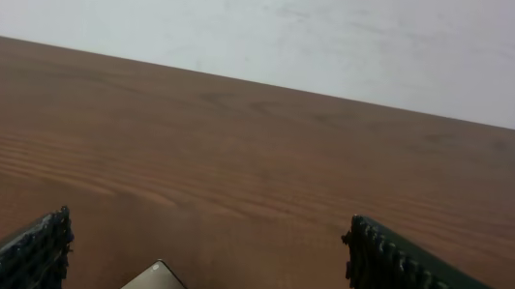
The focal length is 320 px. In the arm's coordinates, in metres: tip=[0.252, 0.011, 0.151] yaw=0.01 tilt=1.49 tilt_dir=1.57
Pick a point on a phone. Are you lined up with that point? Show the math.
Phone: at (159, 276)
Spot straight below the gripper: below the picture
Error right in the picture: about -0.017 m
Error up in the picture: about 0.082 m
Picture right, in the arm's axes = (cos(yaw), sin(yaw)) = (cos(0.01), sin(0.01)) = (1.000, 0.010)
Picture up, in the arm's axes = (-sin(yaw), cos(yaw)) = (-0.010, 1.000)
Move = error right * picture right + error up * picture up = -0.017 * (1.000, 0.010) + 0.082 * (-0.010, 1.000) = (-0.018, 0.082) m
Goal = tip + move = (0.252, 0.011) + (-0.018, 0.082) = (0.234, 0.093) m
Distance to move = sqrt((-0.018)^2 + 0.082^2) = 0.084 m
Lined up (within 0.02 m)? 0.084 >= 0.02, so no
